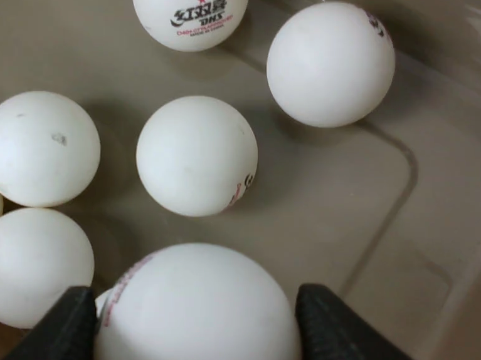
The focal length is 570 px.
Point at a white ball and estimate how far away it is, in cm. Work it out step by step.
Location: (332, 53)
Endpoints: (284, 110), (376, 19)
Size in the image = √((376 - 284)² + (110 - 19)²) = 129 px
Actual size ≈ 3.8 cm
Depth = focal length · actual size / size in the image = 570 · 3.8 / 129 = 16.8 cm
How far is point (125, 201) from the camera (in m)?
0.21
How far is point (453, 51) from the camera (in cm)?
19.3
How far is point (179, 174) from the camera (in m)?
0.17
